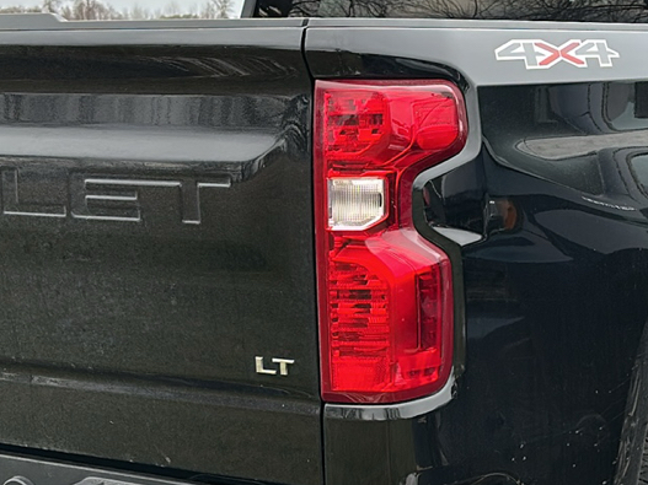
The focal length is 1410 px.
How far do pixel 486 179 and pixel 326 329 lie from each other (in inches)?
13.2

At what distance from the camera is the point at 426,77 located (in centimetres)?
208

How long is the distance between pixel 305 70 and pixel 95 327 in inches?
22.6

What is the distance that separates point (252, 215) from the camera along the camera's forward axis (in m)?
2.13

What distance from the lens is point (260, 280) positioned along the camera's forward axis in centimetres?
214

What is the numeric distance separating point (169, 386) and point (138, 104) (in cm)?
44

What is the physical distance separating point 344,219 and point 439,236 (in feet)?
0.47

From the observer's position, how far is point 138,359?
7.51 ft

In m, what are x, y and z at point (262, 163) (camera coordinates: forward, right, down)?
(2.12, -0.09, -0.12)

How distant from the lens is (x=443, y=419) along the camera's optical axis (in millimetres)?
2100

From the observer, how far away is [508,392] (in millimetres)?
2185

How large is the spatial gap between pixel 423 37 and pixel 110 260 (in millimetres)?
621

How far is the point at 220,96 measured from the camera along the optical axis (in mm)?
2161

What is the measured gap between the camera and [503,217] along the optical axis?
2.16 m

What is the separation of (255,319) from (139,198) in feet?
0.89

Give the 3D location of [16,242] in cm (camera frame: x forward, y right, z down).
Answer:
(240, -50, 0)

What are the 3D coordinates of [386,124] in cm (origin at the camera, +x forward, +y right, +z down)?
(205, 9, -17)

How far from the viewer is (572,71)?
2333mm
